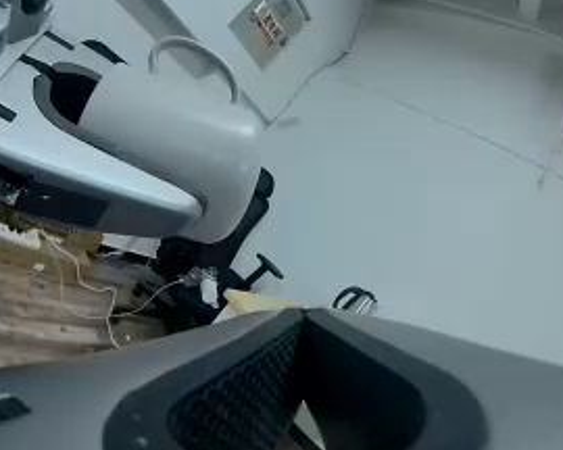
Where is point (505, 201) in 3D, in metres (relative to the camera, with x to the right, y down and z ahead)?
(1.257, -0.091, 1.539)

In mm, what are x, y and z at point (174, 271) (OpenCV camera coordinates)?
(-541, 246, 1584)

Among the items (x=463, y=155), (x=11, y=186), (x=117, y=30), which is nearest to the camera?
(x=11, y=186)

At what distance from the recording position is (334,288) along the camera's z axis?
6.075 feet

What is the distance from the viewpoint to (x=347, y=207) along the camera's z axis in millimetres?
1962

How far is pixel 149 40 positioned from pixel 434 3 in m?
2.161

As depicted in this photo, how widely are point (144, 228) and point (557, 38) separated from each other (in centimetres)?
257.0

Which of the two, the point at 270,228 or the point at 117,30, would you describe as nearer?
the point at 117,30

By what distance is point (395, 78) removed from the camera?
6.766 feet

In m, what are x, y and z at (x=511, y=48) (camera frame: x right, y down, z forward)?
(1.659, -1.193, 1.685)

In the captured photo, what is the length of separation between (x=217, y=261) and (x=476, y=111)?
1.885 meters

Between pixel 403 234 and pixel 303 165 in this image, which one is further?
pixel 303 165

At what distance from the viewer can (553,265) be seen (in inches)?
52.90

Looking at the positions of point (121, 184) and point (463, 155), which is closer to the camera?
point (121, 184)

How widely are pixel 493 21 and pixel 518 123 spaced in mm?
946

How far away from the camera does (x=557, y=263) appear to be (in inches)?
52.62

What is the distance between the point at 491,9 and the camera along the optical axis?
5.621 feet

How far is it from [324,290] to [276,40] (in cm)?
165.8

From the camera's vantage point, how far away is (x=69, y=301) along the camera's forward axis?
142.2 cm

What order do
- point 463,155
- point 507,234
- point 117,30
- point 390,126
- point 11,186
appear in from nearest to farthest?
point 11,186, point 117,30, point 507,234, point 463,155, point 390,126

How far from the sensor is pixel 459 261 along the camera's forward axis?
1584 millimetres

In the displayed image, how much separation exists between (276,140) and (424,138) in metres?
1.103

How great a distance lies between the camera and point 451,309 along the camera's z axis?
154.0 centimetres
